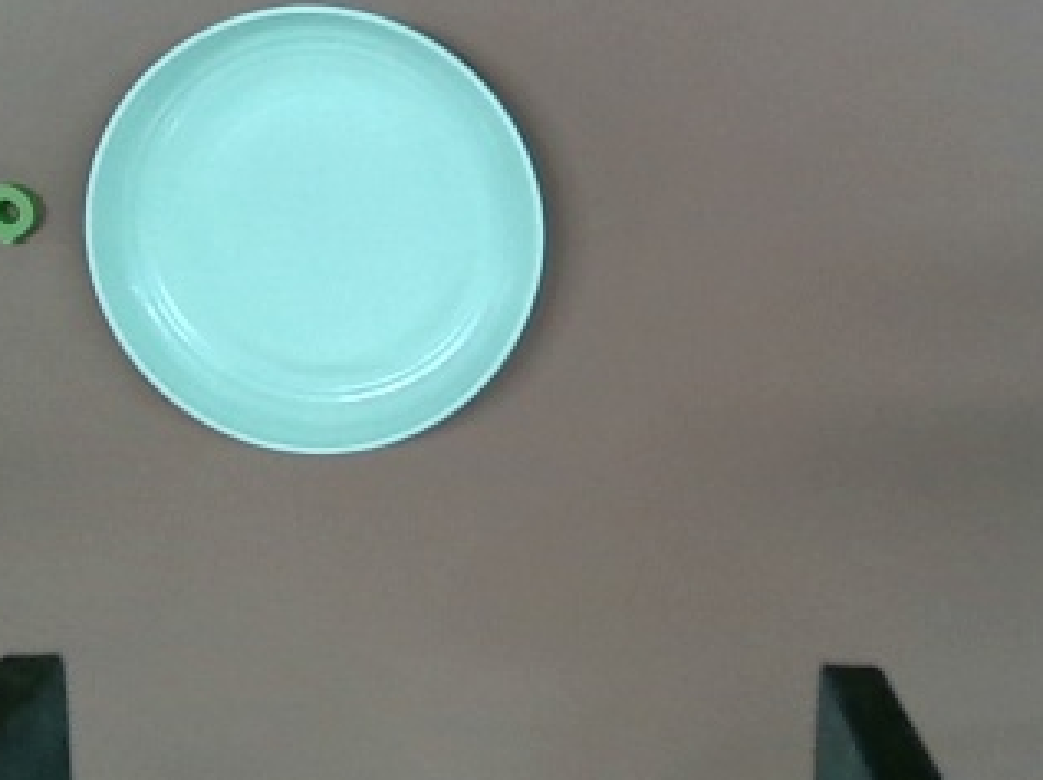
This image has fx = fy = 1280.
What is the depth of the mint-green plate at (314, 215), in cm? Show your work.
Actual size: about 19.8 cm
Opposite edges: (87, 230), (541, 230)
Size in pixels = 541 - 87 = 454 px
Depth = focal length * actual size / size in pixels = 1280 * 19.8 / 454 = 55.8 cm
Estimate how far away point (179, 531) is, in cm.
60.9
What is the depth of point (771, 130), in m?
0.566
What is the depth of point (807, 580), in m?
0.609
